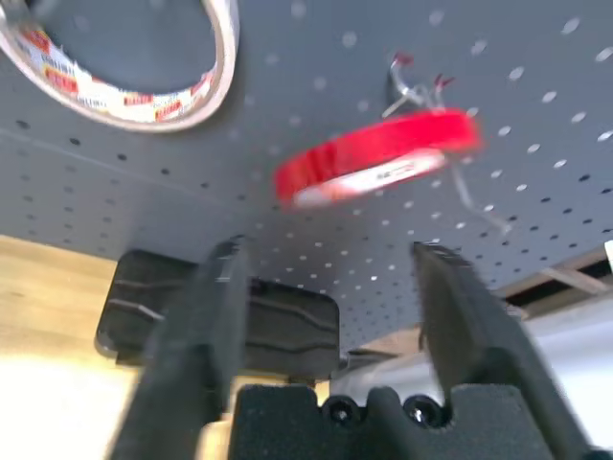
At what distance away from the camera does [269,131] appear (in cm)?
20.0

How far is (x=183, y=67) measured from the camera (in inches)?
6.41

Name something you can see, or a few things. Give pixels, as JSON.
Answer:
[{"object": "red tape ring", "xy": [377, 159]}]

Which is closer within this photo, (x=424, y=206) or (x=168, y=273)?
(x=424, y=206)

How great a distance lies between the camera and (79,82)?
0.536 feet

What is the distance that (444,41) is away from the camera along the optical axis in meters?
0.160

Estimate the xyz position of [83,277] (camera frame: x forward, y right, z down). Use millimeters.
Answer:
(309, -178, 38)

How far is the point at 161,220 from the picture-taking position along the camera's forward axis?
26.8cm

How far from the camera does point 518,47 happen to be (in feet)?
0.534

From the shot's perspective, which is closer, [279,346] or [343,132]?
[343,132]

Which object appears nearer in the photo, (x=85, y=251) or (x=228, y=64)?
(x=228, y=64)

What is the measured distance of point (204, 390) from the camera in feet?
0.256

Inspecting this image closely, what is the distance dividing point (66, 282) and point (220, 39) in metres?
0.250

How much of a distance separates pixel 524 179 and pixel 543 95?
0.063 metres

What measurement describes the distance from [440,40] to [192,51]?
0.104 meters

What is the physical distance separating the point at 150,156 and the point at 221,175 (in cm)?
4.1

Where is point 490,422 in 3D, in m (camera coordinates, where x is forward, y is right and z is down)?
(0.061, 0.030, 0.030)

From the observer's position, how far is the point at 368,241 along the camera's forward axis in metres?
0.287
